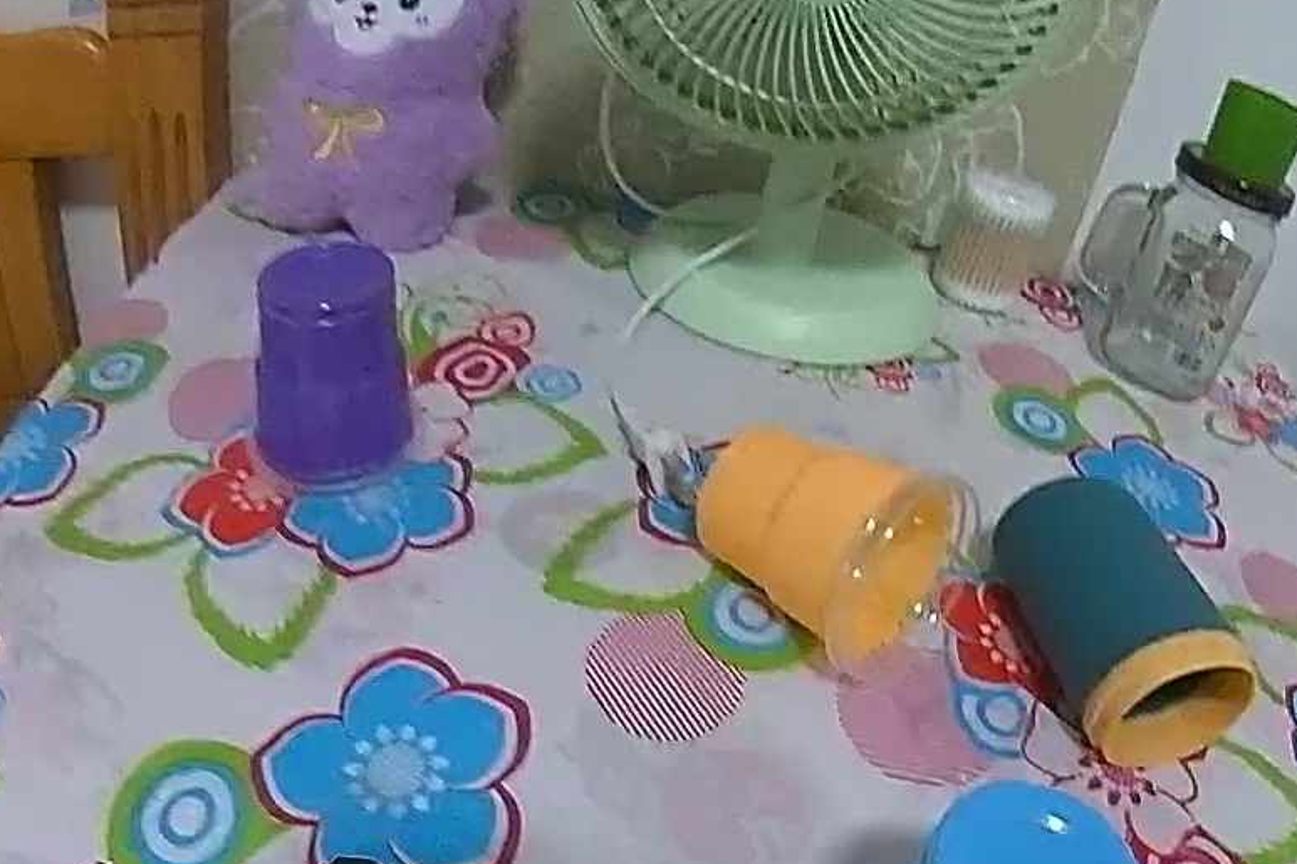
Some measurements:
[request] If a scanner swept across the photo starting from its left edge, which would it reach first, the purple cup at 329,369 or the green fan at 829,0?
[reply] the purple cup
[request] If the wrist camera rolled 180 degrees about its lens axis, on which side of the orange cup at 829,546 would the dark green cup at 1123,621 appear, left or right?
[reply] left
[request] If this photo were mirrored left-to-right, would the dark green cup at 1123,621 then appear to the left of the purple cup at 329,369?
[reply] yes
[request] Turn the image a quarter turn counterclockwise. Which of the dark green cup at 1123,621 or the green fan at 829,0 would then be further right?
[reply] the dark green cup
